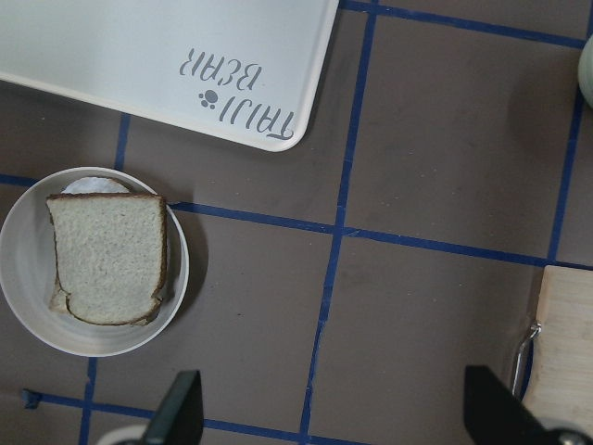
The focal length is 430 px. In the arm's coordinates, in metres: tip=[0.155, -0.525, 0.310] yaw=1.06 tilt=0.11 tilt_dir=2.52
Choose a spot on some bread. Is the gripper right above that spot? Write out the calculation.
Bread: pixel (109, 236)
Spot straight below the gripper: (307, 274)
Gap right in the image ≈ -0.197 m
Gap up in the image ≈ 0.047 m
Image right, in the arm's axes = (cos(yaw), sin(yaw)) = (cos(1.06), sin(1.06)) = (0.489, 0.872)
Image up, in the arm's axes = (-sin(yaw), cos(yaw)) = (-0.872, 0.489)
Move = gap right × image right + gap up × image up = -0.197 × (0.489, 0.872) + 0.047 × (-0.872, 0.489) = (-0.137, -0.149) m
Target = tip + move = (0.155, -0.525) + (-0.137, -0.149) = (0.018, -0.674) m
Distance to move = √((-0.137)² + (-0.149)²) = 0.202 m
Lined up (within 0.02 m)? 0.202 ≥ 0.02, so no
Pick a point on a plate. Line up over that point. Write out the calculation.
Plate: pixel (28, 252)
Spot straight below the gripper: (307, 274)
Gap right in the image ≈ -0.303 m
Gap up in the image ≈ 0.031 m
Image right, in the arm's axes = (cos(yaw), sin(yaw)) = (cos(1.06), sin(1.06)) = (0.489, 0.872)
Image up, in the arm's axes = (-sin(yaw), cos(yaw)) = (-0.872, 0.489)
Move = gap right × image right + gap up × image up = -0.303 × (0.489, 0.872) + 0.031 × (-0.872, 0.489) = (-0.175, -0.249) m
Target = tip + move = (0.155, -0.525) + (-0.175, -0.249) = (-0.020, -0.774) m
Distance to move = √((-0.175)² + (-0.249)²) = 0.304 m
Lined up to begin with (within 0.02 m)? 0.304 ≥ 0.02, so no
